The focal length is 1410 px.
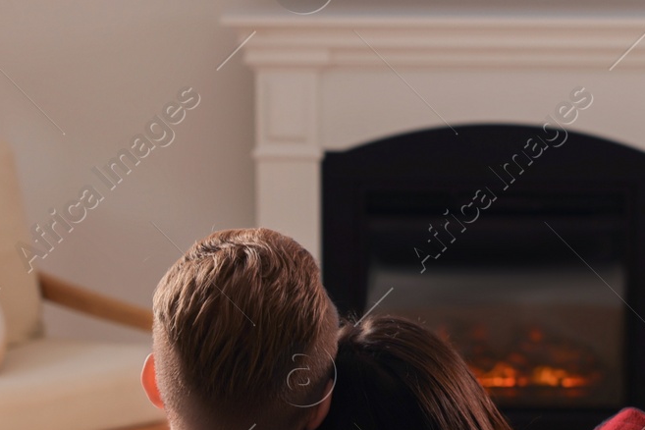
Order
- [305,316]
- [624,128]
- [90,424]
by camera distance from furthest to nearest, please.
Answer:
1. [624,128]
2. [90,424]
3. [305,316]

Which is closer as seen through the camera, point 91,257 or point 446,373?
point 446,373

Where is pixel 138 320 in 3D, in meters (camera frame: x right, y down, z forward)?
(-0.39, 0.23, 3.14)

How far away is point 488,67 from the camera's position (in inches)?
139

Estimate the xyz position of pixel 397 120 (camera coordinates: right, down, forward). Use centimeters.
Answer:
(19, -24, 360)

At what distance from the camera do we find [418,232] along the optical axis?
143 inches

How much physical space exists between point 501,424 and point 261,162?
2.46 m

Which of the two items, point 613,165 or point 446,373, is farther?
point 613,165

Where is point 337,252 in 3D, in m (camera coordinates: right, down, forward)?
(0.04, 0.10, 3.66)

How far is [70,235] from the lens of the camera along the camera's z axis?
3.97 m

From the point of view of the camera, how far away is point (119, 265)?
3966 mm

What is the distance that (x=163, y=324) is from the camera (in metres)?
1.18

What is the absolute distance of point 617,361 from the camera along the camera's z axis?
3.64 m

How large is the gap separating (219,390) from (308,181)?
8.16 ft

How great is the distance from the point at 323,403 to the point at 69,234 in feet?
9.47

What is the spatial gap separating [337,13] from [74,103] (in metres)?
0.79

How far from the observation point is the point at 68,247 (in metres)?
3.98

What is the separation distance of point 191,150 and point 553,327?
43.0 inches

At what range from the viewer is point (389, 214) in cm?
366

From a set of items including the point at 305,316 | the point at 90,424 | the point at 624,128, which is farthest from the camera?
the point at 624,128

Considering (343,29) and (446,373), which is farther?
(343,29)

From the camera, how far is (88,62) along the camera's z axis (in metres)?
3.88

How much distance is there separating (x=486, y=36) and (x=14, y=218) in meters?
1.21
